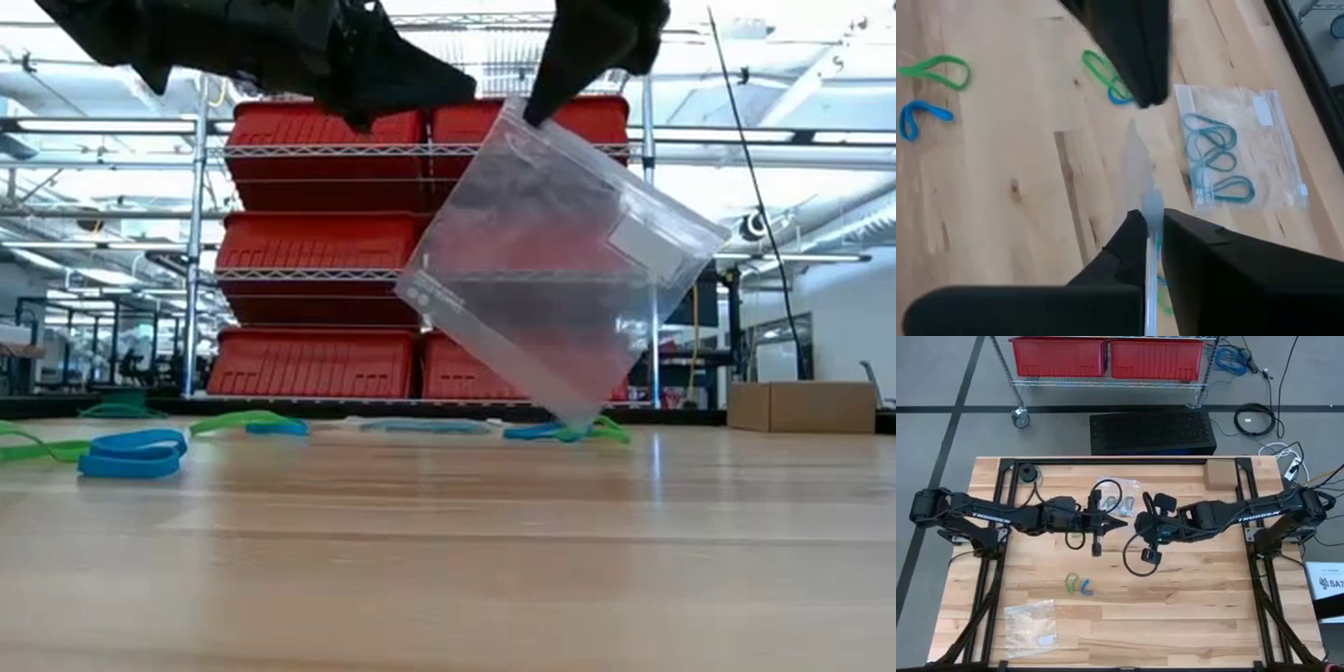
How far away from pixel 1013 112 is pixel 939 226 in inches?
5.34

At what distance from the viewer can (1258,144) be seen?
38.1 cm

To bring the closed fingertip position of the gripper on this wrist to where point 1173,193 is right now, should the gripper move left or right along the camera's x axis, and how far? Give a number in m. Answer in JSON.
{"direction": "right", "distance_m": 0.049}

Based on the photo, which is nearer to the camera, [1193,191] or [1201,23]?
[1193,191]

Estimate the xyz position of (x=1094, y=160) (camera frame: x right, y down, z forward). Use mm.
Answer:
(-28, -9, 332)

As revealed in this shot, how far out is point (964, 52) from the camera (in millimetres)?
339

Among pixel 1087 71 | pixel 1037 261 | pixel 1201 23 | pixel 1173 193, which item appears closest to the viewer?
pixel 1037 261

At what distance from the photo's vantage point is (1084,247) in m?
0.30

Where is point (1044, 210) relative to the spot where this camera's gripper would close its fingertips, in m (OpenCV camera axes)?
(-0.087, 0.024, 0.196)

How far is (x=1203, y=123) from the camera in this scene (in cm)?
37.4

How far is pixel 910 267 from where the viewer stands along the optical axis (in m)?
0.27

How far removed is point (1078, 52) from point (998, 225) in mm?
223

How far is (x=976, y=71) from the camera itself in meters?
0.34

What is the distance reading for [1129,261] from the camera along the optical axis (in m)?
0.07

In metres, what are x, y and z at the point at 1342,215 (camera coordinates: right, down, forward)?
(0.281, 0.059, 0.377)

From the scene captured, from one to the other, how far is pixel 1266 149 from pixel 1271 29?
0.663ft

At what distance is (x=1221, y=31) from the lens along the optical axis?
16.91 inches

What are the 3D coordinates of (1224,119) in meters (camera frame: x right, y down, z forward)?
(0.132, -0.061, 0.383)

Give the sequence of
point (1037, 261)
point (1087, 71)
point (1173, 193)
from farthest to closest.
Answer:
point (1087, 71) > point (1173, 193) > point (1037, 261)

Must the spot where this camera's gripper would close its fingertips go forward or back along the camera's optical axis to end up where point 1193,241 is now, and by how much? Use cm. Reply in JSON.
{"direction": "back", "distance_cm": 3.2}

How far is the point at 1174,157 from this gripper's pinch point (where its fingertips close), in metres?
0.25

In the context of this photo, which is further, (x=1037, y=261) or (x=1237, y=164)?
(x=1237, y=164)

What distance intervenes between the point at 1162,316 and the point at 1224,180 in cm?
16.6

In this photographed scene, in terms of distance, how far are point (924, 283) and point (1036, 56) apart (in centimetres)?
26.2

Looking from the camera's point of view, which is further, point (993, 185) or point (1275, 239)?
point (1275, 239)

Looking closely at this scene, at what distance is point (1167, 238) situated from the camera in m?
0.08

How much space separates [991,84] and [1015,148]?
0.08 metres
